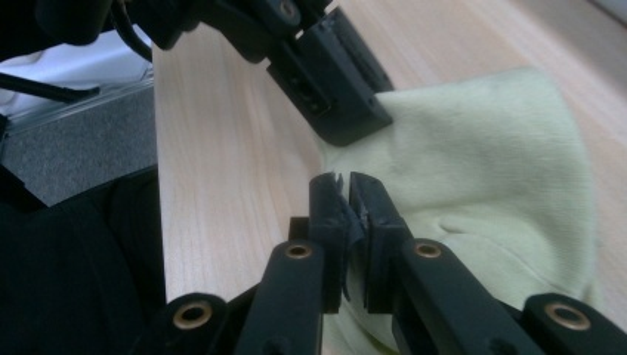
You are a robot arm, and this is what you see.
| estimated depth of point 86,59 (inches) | 46.7 |
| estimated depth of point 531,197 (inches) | 3.4 |
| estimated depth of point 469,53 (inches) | 6.7 |
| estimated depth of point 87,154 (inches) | 38.8 |
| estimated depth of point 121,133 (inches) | 39.8 |
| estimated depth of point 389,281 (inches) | 2.9 |
